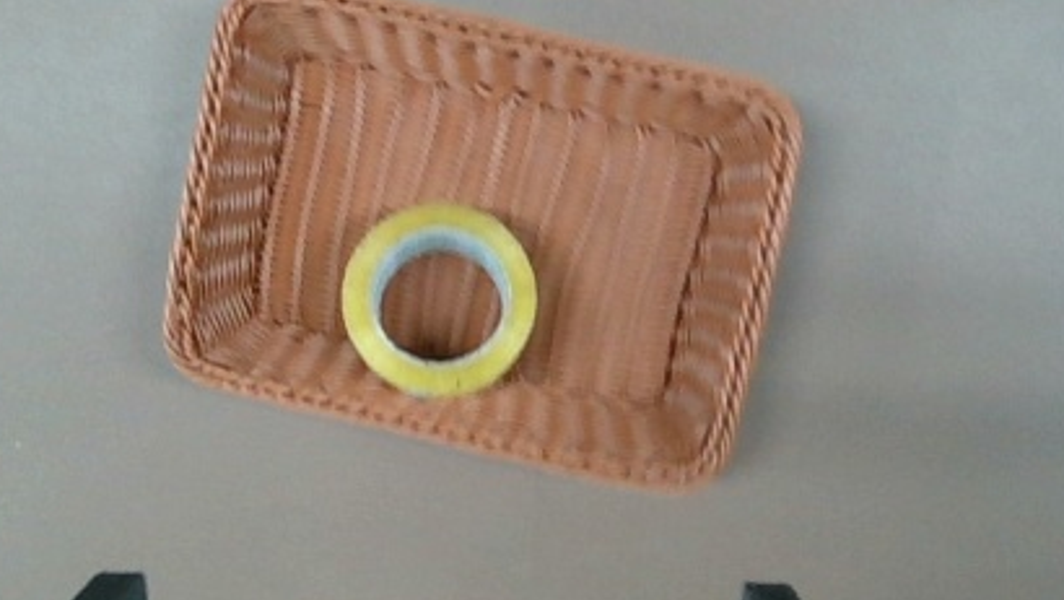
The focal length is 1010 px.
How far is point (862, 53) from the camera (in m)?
0.564
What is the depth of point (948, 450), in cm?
57.8
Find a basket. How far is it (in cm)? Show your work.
Position in the image: (354, 105)
Endpoints: (190, 168), (767, 300)
Apparent size = sqrt((767 - 190)^2 + (300 - 168)^2) = 592 px
True size ≈ 30.9 cm
Depth = focal length * true size / apparent size = 1010 * 30.9 / 592 = 52.7 cm
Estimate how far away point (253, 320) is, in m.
0.584
